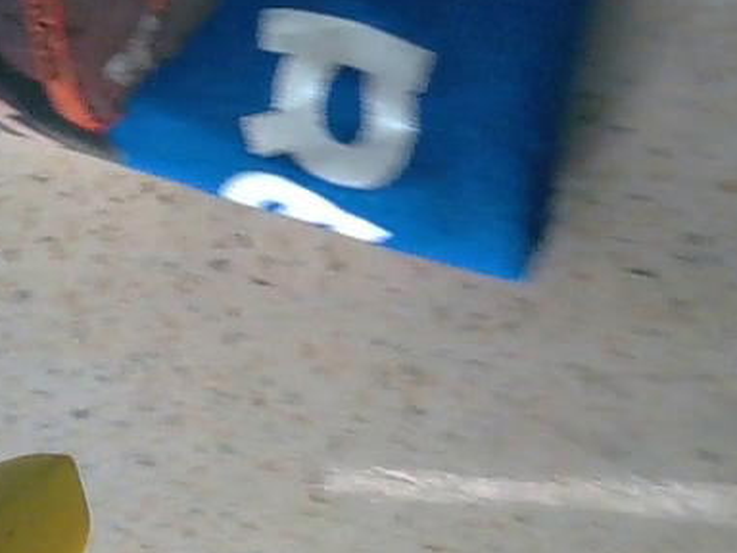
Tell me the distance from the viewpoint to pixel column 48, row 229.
20.5 centimetres
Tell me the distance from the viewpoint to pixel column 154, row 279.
19.2 centimetres
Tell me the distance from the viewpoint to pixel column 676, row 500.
14.5 centimetres
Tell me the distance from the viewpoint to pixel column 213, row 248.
18.1 centimetres
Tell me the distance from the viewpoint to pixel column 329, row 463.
18.2 centimetres
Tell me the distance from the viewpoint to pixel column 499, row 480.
16.2 centimetres
